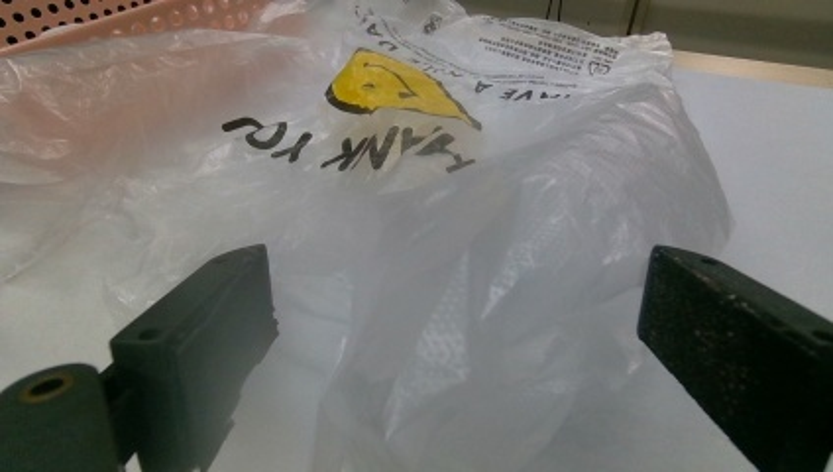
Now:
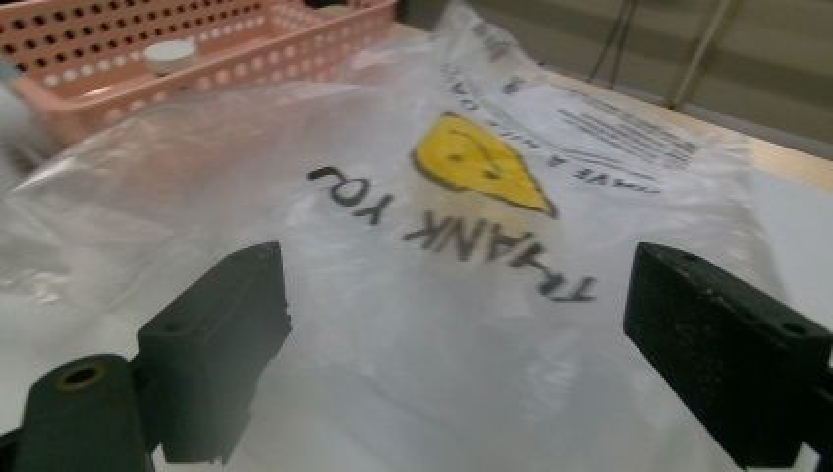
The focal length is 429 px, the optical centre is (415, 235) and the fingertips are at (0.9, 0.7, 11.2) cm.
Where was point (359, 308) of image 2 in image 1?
[275, 232]
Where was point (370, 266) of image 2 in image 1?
[287, 194]
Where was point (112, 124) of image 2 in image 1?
out of view
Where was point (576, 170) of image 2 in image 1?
[502, 91]
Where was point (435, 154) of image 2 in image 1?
[347, 85]
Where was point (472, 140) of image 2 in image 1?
[387, 70]
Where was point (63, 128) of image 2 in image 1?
out of view
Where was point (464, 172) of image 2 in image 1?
[378, 96]
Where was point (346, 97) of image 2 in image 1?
[254, 47]
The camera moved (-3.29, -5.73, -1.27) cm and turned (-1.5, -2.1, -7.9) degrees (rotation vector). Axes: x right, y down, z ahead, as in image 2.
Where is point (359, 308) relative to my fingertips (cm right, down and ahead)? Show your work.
Match in image 1: (275, 232)
Lens distortion: small
Without the rotation = (275, 232) rotated by (1.5, 2.1, 7.9) degrees = (294, 203)
Parallax in y = 203 − 308 = -105 px
Pixels from centre = 203 − 235 = -32 px
Depth = (focal length × move down − pixels from centre × move ahead) / parallax = (429 × (-5.73) − (-32) × (-1.27)) / (-105) = (-2458.17 − 40.64) / (-105) = -2498.81 / (-105) = 23.8 cm
Right of the camera = (x − centre x) × depth / focal length = (359 − 415) × 23.8 / 429 = -3.1 cm
Down from the camera = (y − centre y) × depth / focal length = (308 − 235) × 23.8 / 429 = 4.0 cm
From the fingertips = (right, down, depth) − fingertips = (-3.1, 4.0, 23.8) − (0.9, 0.7, 11.2) = (-4.0, 3.3, 12.6) cm
Would the fingertips close on that exact spot? no
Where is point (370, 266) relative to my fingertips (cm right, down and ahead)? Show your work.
Match in image 1: (287, 194)
Lens distortion: small
Without the rotation = (287, 194) rotated by (1.5, 2.1, 7.9) degrees = (311, 167)
Parallax in y = 167 − 266 = -99 px
Pixels from centre = 167 − 235 = -68 px
Depth = (focal length × move down − pixels from centre × move ahead) / parallax = (429 × (-5.73) − (-68) × (-1.27)) / (-99) = (-2458.17 − 86.36) / (-99) = -2544.53 / (-99) = 25.7 cm
Right of the camera = (x − centre x) × depth / focal length = (370 − 415) × 25.7 / 429 = -2.7 cm
Down from the camera = (y − centre y) × depth / focal length = (266 − 235) × 25.7 / 429 = 1.9 cm
From the fingertips = (right, down, depth) − fingertips = (-2.7, 1.9, 25.7) − (0.9, 0.7, 11.2) = (-3.6, 1.2, 14.5) cm
Would the fingertips close on that exact spot? no
